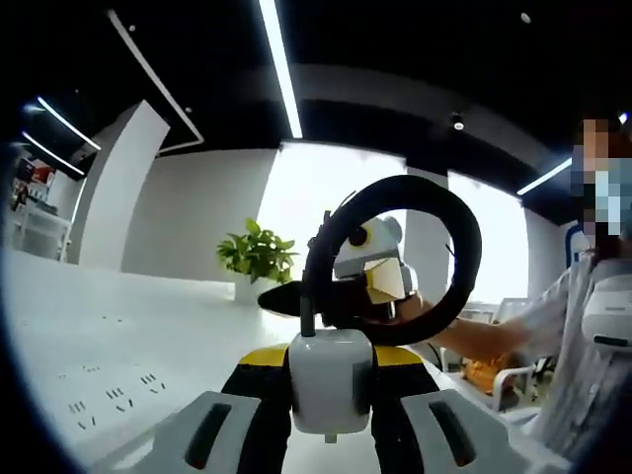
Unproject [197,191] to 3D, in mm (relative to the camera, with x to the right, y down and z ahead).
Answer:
(-1754, -798, 2402)

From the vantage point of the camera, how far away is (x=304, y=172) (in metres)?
2.494

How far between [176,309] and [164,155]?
3668mm

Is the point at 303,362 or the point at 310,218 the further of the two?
the point at 310,218

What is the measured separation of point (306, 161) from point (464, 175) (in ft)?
7.254

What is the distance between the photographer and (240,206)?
2360 millimetres

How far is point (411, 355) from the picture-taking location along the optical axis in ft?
0.278

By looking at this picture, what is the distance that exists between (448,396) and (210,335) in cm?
42.7

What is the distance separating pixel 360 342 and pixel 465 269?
0.205 ft

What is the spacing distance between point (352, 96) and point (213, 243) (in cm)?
230.4

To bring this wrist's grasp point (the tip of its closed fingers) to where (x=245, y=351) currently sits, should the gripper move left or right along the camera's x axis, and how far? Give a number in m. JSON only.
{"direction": "left", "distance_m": 0.143}

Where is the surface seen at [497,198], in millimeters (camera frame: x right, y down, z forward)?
(2573, -754, 2284)

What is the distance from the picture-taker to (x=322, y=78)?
156.2 cm

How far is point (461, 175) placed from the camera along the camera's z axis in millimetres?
2346

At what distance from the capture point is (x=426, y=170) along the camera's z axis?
7.826 ft

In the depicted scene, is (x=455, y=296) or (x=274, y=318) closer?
(x=455, y=296)

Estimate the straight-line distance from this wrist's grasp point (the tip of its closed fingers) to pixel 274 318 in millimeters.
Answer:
606

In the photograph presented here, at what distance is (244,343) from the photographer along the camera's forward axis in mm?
367

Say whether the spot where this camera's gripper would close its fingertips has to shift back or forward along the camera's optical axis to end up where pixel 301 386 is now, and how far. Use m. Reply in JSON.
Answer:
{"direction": "back", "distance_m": 0.047}

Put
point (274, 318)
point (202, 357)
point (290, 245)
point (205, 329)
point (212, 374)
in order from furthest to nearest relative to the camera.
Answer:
point (290, 245) > point (274, 318) > point (205, 329) > point (202, 357) > point (212, 374)

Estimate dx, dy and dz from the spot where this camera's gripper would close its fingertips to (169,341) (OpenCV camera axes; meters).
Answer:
(-0.259, 0.103, 0.127)

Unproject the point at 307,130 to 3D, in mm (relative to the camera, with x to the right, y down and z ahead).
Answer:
(-234, -1520, 2372)

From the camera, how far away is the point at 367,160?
2.496m

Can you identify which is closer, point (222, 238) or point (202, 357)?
point (202, 357)

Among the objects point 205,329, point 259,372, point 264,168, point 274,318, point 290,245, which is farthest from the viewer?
point 264,168

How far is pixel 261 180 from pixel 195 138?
1470 millimetres

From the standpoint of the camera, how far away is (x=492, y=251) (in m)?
2.183
